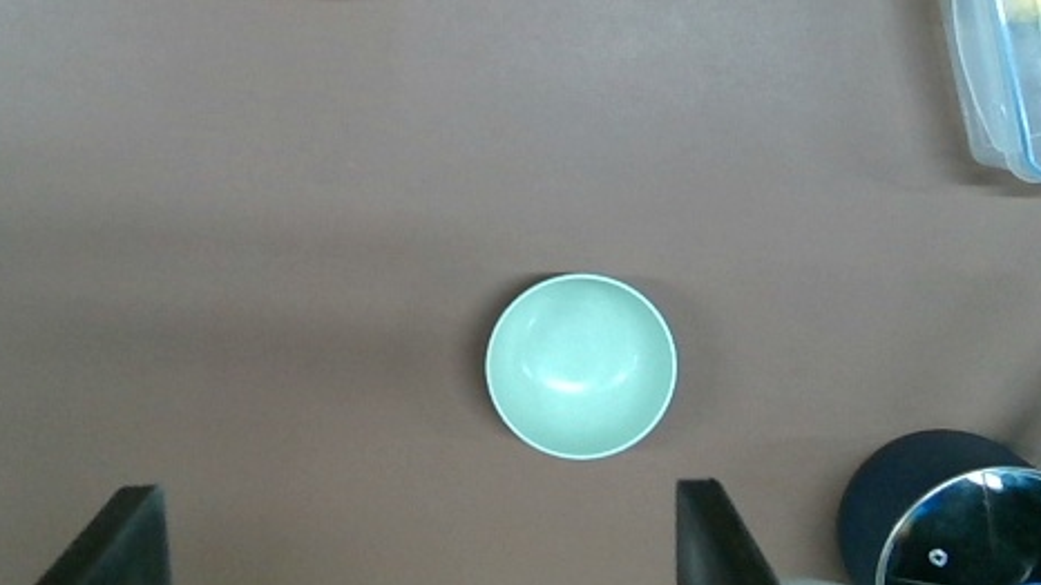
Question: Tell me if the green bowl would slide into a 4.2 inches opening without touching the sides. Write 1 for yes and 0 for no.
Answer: 0

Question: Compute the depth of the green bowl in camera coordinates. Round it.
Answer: 26 inches

